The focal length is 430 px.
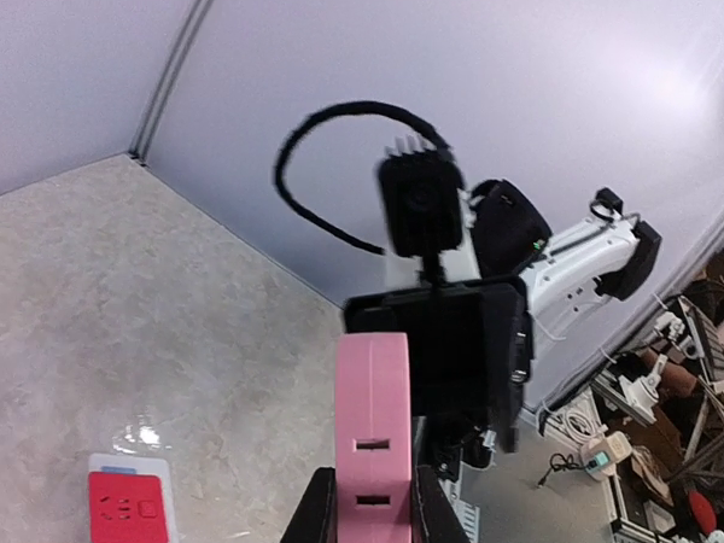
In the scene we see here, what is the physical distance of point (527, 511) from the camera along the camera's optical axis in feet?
1.95

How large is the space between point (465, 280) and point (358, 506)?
6.46 inches

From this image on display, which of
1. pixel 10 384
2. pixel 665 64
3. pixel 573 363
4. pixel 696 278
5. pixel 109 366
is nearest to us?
pixel 10 384

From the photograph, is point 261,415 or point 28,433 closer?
point 28,433

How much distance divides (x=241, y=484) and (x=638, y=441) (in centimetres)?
344.2

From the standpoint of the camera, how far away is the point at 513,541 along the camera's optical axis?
52.5 centimetres

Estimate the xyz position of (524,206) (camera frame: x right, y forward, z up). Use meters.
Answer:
(0.111, 0.277, 0.044)

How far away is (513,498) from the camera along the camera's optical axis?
60.2 centimetres

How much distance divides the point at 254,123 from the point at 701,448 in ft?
12.58

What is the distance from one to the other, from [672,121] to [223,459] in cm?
83.8

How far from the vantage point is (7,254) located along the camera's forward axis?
0.42 meters

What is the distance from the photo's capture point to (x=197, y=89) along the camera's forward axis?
2.421 feet

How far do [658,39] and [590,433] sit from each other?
0.87m

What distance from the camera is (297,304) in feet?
2.31

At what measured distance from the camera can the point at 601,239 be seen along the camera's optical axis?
388 millimetres

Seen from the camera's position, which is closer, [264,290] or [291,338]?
[291,338]

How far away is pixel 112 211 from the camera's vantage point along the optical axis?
0.60 m

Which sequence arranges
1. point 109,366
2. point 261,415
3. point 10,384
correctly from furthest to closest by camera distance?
point 261,415 > point 109,366 > point 10,384

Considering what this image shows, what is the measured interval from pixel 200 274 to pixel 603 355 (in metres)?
0.76

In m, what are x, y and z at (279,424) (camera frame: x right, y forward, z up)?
(-0.102, 0.497, -0.188)

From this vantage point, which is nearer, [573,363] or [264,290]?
[264,290]

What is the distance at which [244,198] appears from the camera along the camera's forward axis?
0.80 m

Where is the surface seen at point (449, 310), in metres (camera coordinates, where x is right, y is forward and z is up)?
(0.044, 0.209, -0.020)
